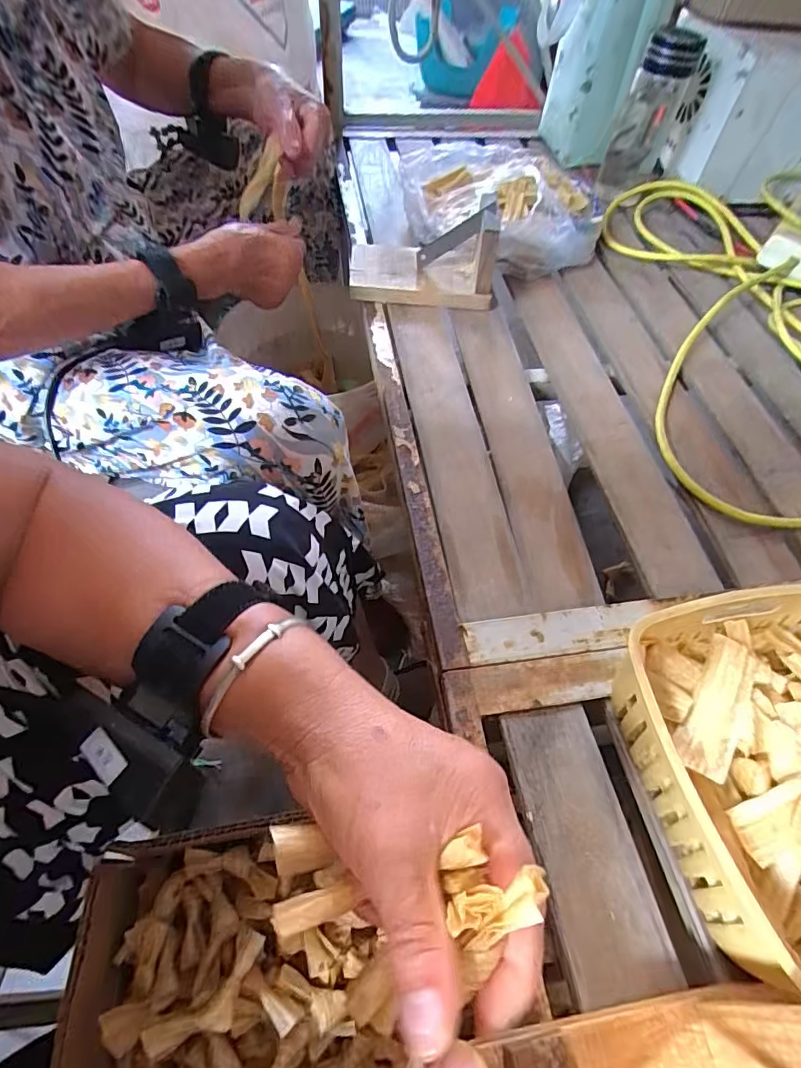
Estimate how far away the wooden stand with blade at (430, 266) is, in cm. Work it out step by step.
Edges: (351, 253), (497, 253)
True size: about 16.1 cm
Apparent size = 497 - 351 = 146 px
Focal length: about 510 px
Distance from the camera = focal length * true size / apparent size = 510 * 16.1 / 146 = 56.2 cm
